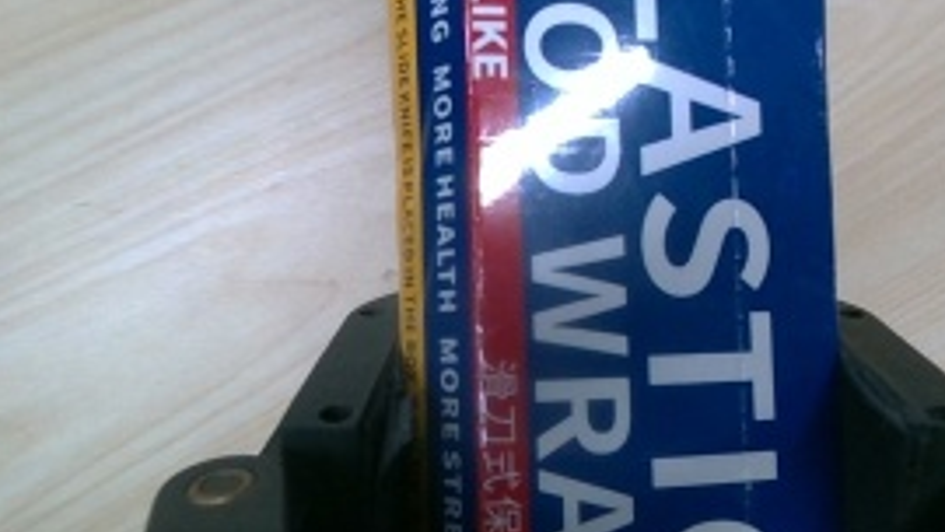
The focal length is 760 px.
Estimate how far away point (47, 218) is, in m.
0.182
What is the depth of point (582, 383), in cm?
8.1
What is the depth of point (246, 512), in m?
0.065
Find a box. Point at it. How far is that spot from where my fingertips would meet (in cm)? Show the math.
Where the fingertips would meet: pixel (593, 351), depth ≈ 11.4 cm
Box: pixel (617, 309), depth ≈ 8.2 cm
Ahead = object depth − fingertip depth = 8.2 − 11.4 = -3.2 cm
Right of the fingertips ≈ 0.0 cm
Down from the fingertips ≈ -0.7 cm
Distance = √(ahead² + right² + down²) = √((-3.2)² + 0.0² + (-0.7)²) = 3.3 cm
